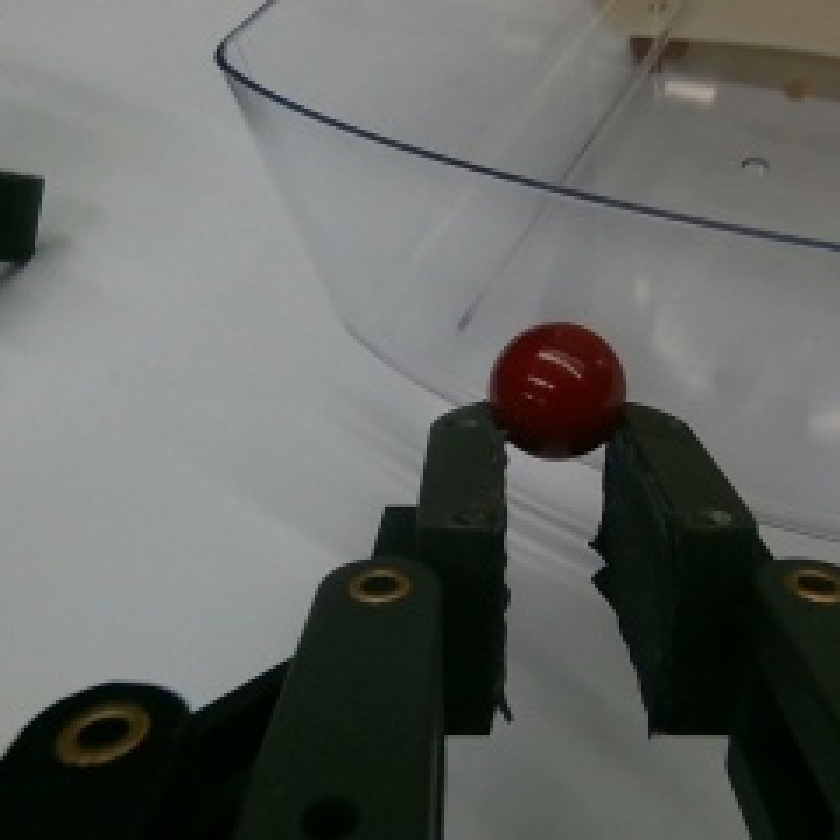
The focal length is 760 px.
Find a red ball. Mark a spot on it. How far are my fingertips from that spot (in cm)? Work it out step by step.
Where the fingertips would meet: at (552, 463), depth: about 11.2 cm
Red ball: at (558, 390), depth: about 9.3 cm
Ahead = object depth - fingertip depth = 9.3 - 11.2 = -1.9 cm
Right of the fingertips: about -0.1 cm
Down from the fingertips: about -1.0 cm
Straight-line distance = sqrt(ahead^2 + right^2 + down^2) = sqrt((-1.9)^2 + (-0.1)^2 + (-1.0)^2) = 2.1 cm
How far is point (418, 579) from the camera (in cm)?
7.0
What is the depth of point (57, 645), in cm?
14.8
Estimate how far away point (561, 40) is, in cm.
24.0
